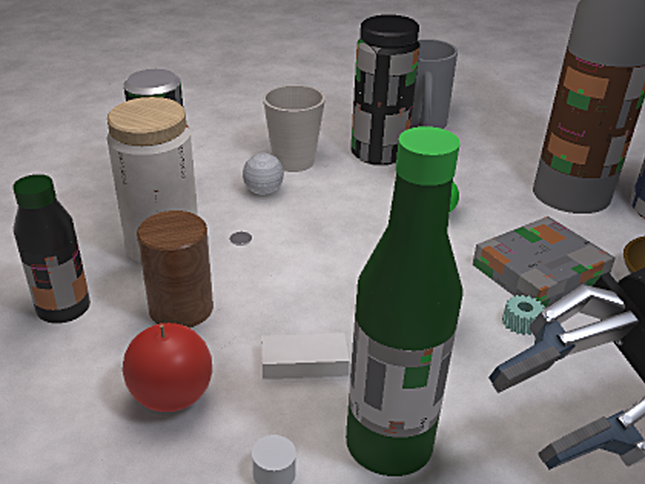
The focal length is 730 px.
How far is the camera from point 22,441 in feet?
1.616

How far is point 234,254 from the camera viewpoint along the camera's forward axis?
0.682 metres

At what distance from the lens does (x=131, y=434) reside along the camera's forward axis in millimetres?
503

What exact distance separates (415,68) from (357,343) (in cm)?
41.4

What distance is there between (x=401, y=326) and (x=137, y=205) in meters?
0.302

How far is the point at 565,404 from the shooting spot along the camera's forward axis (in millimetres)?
543

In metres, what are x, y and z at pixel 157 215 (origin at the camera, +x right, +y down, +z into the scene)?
(-0.133, -0.021, 0.582)

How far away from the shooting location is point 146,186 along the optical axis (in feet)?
1.988

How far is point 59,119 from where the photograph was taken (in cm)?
90.7

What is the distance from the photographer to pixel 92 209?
739 millimetres

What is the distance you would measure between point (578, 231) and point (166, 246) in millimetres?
404

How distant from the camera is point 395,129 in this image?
796mm

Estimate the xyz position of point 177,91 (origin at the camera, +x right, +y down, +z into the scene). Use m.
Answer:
(-0.135, -0.139, 0.675)

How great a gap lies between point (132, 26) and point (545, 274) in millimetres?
827

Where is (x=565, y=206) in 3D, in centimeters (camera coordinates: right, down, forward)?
(23.8, -3.4, 75.2)

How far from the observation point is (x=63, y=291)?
0.579 metres

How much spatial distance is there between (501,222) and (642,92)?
164mm
